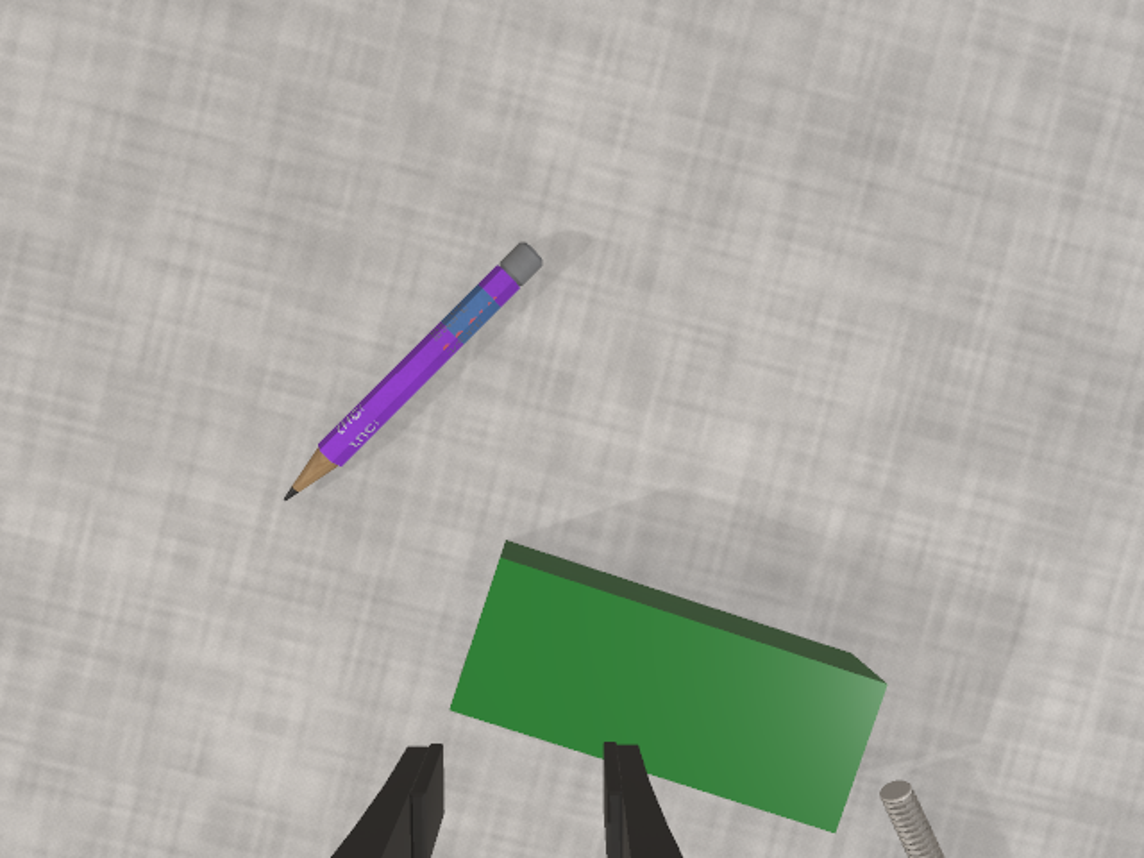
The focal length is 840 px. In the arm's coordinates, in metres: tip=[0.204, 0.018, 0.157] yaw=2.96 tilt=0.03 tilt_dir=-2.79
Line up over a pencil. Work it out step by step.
Pencil: at (420, 365)
Where the gripper would land: (532, 653)
Offset right in the picture: about -0.031 m
Offset up in the picture: about 0.078 m
Picture right, in the arm's axes = (cos(yaw), sin(yaw)) = (cos(2.96), sin(2.96)) = (-0.984, 0.181)
Picture up, in the arm's axes = (-sin(yaw), cos(yaw)) = (-0.181, -0.984)
Move = offset right * picture right + offset up * picture up = -0.031 * (-0.984, 0.181) + 0.078 * (-0.181, -0.984) = (0.016, -0.082) m
Goal = tip + move = (0.204, 0.018) + (0.016, -0.082) = (0.220, -0.064) m
Length of the move = sqrt(0.016^2 + (-0.082)^2) = 0.084 m
Lined up already (within 0.02 m)? 0.084 >= 0.02, so no
